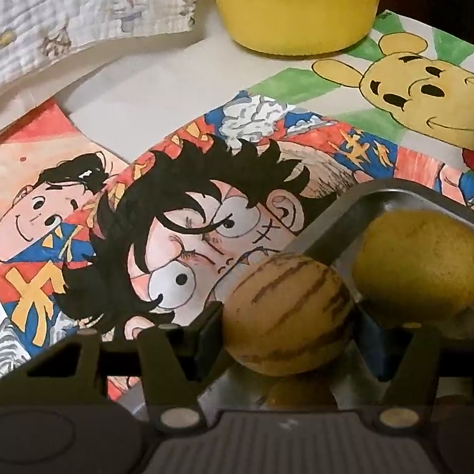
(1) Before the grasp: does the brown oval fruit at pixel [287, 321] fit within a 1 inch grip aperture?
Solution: no
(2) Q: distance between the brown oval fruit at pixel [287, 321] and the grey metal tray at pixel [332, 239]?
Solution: roughly 3.1 inches
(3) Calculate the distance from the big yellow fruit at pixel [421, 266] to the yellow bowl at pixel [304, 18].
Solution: roughly 10.6 inches
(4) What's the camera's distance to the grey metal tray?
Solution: roughly 8.1 inches
